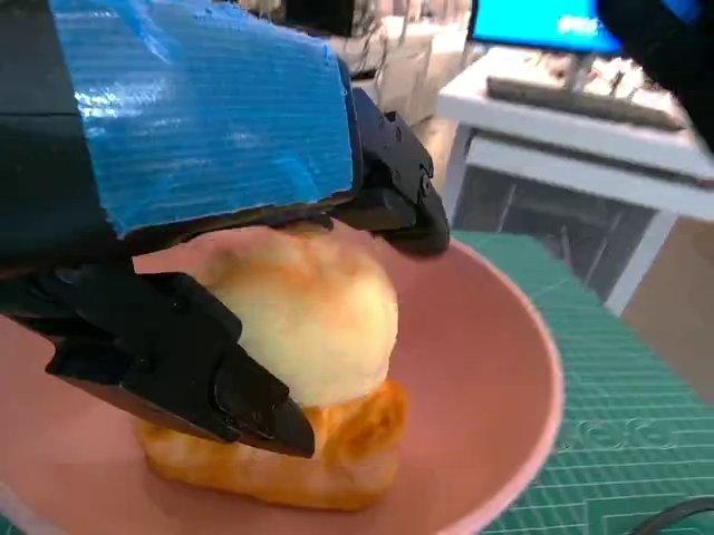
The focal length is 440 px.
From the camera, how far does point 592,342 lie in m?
0.340

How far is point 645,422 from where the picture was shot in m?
0.271

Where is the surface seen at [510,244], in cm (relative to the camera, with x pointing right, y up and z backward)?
(17.1, 2.9, -48.3)

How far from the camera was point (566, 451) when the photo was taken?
24.3cm

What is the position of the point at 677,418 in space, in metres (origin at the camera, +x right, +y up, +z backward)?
(0.208, -0.096, -0.280)

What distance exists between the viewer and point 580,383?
295mm

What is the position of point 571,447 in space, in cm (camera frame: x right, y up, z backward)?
(12.3, -10.1, -24.6)

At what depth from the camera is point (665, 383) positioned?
0.309 meters

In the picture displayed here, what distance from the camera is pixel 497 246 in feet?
1.549

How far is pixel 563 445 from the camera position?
24.8 centimetres

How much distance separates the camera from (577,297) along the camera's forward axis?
0.401 meters

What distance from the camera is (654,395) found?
296 millimetres
